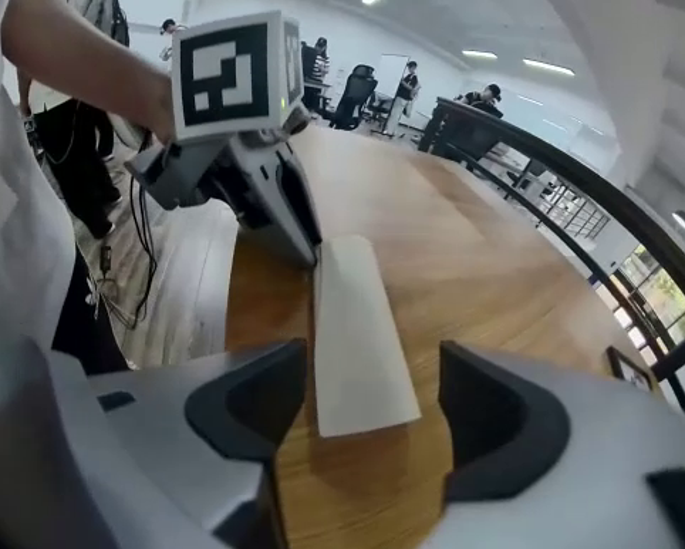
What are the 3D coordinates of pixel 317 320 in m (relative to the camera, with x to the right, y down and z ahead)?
(-0.019, 0.035, 0.165)

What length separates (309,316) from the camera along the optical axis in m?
0.177

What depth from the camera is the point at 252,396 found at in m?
0.065

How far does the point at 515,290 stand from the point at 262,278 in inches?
13.36

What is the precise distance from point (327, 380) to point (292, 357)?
61mm

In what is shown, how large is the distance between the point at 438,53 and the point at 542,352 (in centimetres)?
679.6

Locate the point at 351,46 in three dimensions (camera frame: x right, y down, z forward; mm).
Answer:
(55, -5367, 3374)

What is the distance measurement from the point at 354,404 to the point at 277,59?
7.68 inches

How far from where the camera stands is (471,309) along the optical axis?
22.2 cm

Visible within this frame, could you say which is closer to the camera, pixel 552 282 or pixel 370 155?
pixel 552 282

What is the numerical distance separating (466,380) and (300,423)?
10.6 cm

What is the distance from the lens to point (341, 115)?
2.084 m

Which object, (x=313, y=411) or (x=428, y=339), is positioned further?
(x=428, y=339)

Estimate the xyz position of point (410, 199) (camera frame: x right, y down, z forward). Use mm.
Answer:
(127, -140, 374)

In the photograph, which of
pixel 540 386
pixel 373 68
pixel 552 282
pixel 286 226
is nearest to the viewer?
pixel 540 386

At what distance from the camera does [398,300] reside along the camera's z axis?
0.209m

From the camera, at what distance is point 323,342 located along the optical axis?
0.504 ft

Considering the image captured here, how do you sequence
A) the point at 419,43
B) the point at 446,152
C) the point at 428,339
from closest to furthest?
1. the point at 428,339
2. the point at 446,152
3. the point at 419,43

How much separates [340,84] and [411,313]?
20.118 feet

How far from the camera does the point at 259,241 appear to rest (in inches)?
6.50

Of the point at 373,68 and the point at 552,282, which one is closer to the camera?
the point at 552,282

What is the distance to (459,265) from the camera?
273mm

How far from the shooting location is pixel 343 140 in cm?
53.3
